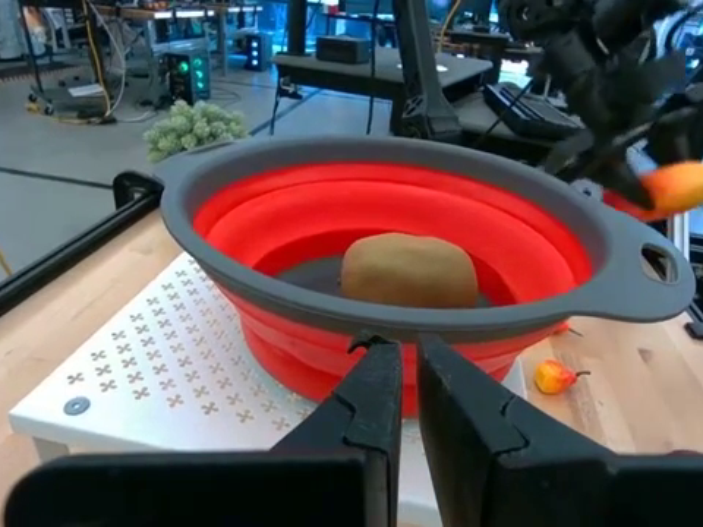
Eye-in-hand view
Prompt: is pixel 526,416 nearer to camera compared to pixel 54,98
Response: yes

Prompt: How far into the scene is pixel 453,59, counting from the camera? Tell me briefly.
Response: Relative to the camera, pixel 453,59 sits at a depth of 1467 millimeters.

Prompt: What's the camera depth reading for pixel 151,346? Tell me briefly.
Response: The range from the camera to pixel 151,346 is 234 millimeters.

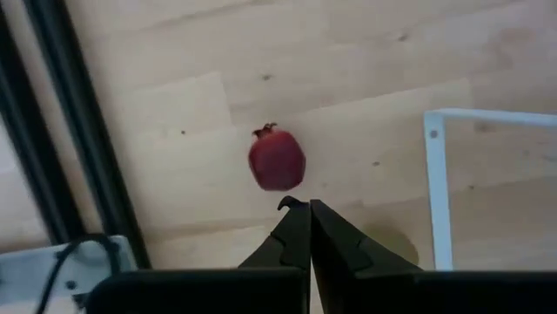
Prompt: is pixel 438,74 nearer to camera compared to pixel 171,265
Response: yes

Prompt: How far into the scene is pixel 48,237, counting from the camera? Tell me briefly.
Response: Relative to the camera, pixel 48,237 sits at a depth of 259 millimeters.

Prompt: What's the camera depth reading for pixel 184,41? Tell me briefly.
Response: The range from the camera to pixel 184,41 is 232 millimeters.

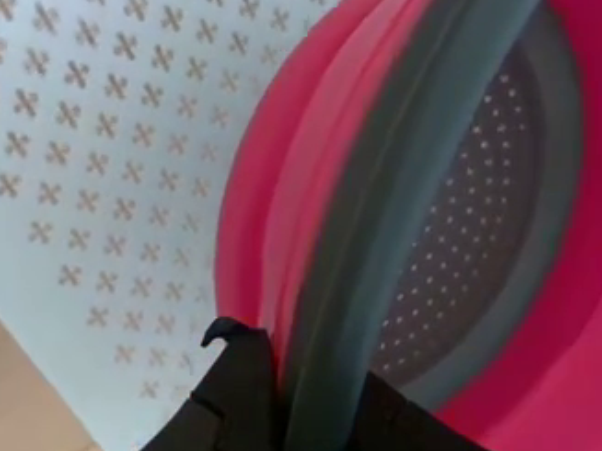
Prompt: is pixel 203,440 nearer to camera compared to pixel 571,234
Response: yes

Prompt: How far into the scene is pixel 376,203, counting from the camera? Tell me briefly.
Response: Relative to the camera, pixel 376,203 sits at a depth of 75 millimeters.

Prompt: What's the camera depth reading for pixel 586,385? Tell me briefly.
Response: The range from the camera to pixel 586,385 is 194 millimeters.

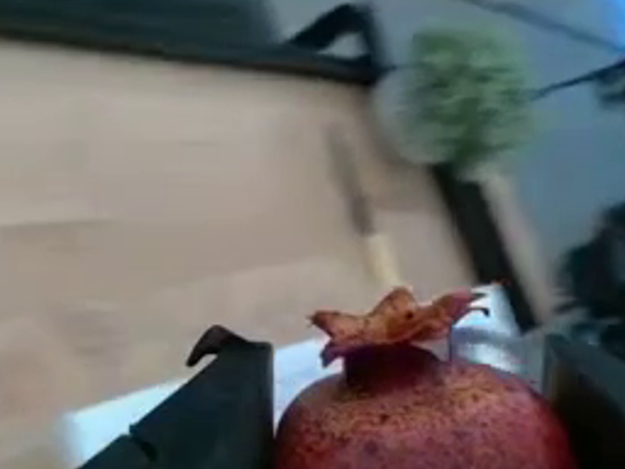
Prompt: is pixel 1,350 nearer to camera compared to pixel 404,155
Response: yes

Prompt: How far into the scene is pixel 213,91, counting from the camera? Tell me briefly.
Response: Relative to the camera, pixel 213,91 sits at a depth of 600 millimeters.

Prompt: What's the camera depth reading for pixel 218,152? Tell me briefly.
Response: The range from the camera to pixel 218,152 is 578 millimeters.

